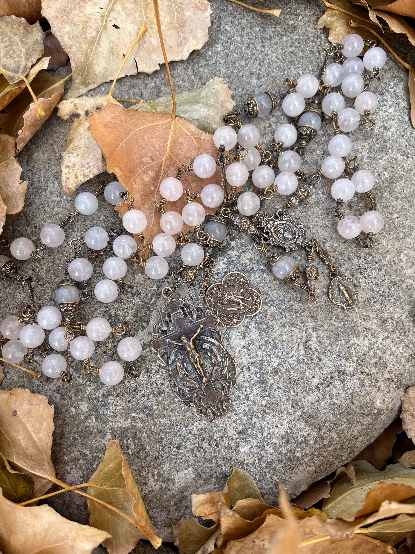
- Find the depth of the leaf stem at pixel (127, 56).
- Around 252 millimeters.
- Let me know the depth of pixel (203, 163).
- Around 248 millimeters.
- Is pixel (12, 141) less than 100 millimeters from the camera?
- Nope.
